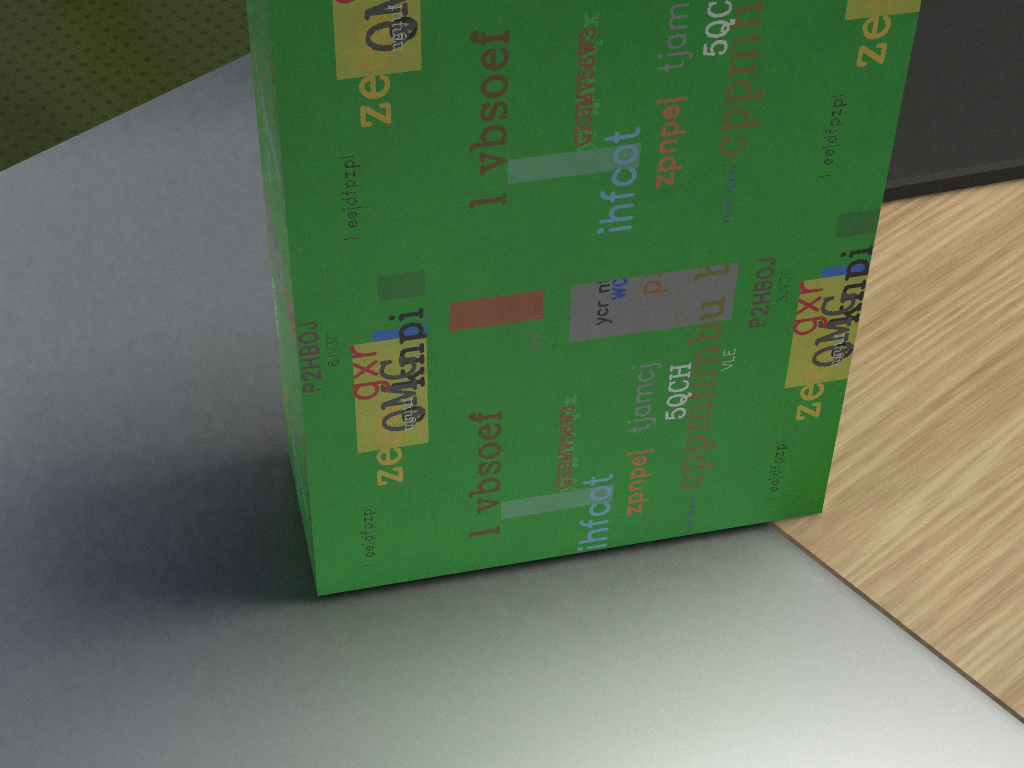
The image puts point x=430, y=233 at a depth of 46.7 centimetres.
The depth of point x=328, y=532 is 53.4 centimetres.
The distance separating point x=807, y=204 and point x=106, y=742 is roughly 23.7 centimetres.
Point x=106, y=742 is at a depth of 51.7 centimetres.
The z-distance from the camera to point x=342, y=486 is 52.2 centimetres.
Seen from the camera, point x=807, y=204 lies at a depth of 48.9 centimetres.
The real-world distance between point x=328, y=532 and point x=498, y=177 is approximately 12.7 centimetres.
